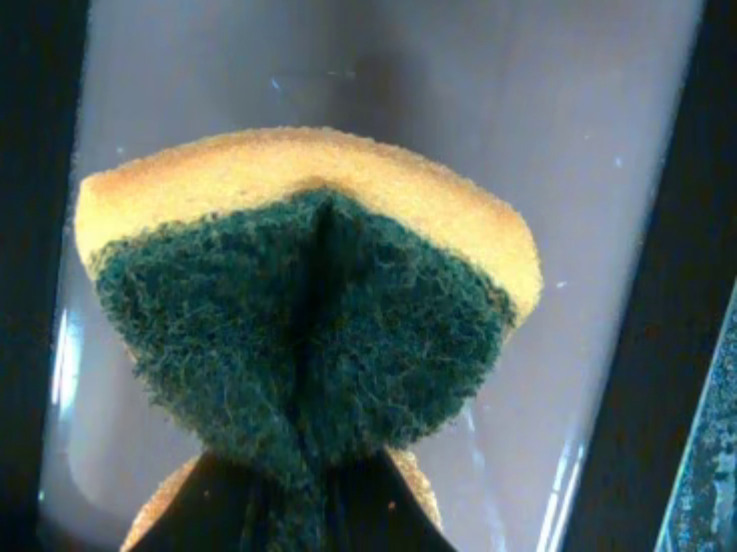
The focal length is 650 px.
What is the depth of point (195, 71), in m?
0.194
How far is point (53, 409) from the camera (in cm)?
21.7
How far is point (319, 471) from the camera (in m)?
0.075
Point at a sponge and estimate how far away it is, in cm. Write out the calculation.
Pixel: (317, 273)
Edges: (200, 143), (435, 429)
Apparent size = sqrt((435 - 200)**2 + (429 - 143)**2) = 370 px
Physical size ~ 4.5 cm
Distance from the camera = focal length * physical size / apparent size = 650 * 4.5 / 370 = 7.9 cm
